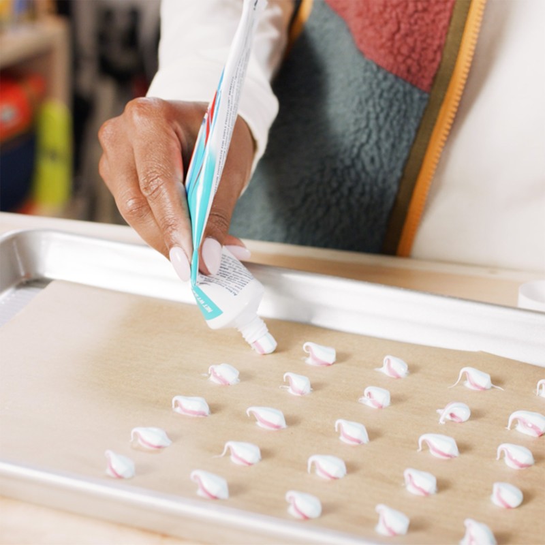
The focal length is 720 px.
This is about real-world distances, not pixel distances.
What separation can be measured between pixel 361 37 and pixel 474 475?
441 millimetres

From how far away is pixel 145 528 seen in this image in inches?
12.7

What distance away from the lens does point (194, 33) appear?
2.15 ft

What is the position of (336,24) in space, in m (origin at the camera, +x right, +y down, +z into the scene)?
(0.06, -0.24, 0.70)

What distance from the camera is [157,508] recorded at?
1.01ft

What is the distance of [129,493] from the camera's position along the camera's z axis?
0.31 m

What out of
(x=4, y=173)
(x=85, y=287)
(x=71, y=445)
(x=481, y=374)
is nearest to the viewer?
(x=71, y=445)

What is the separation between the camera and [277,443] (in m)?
0.37

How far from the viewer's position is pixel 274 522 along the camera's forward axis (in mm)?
302

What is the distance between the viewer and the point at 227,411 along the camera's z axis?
1.29ft

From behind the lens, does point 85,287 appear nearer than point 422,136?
Yes

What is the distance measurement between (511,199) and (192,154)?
0.32 m

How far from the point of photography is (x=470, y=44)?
24.6 inches

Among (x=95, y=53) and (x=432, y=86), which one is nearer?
(x=432, y=86)

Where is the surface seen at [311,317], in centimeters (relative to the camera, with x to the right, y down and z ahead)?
(3, 3, 49)

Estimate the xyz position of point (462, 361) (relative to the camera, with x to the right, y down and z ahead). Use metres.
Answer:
(0.12, 0.06, 0.45)

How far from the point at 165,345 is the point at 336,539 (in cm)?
20

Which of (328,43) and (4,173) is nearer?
(328,43)

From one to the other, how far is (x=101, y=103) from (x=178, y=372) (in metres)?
1.32

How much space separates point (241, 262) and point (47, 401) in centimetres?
16

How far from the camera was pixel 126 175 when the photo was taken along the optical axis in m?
0.48

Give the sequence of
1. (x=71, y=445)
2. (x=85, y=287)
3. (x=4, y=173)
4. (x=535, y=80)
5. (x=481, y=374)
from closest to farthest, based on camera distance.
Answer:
(x=71, y=445) → (x=481, y=374) → (x=85, y=287) → (x=535, y=80) → (x=4, y=173)

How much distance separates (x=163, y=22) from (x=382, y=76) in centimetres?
23
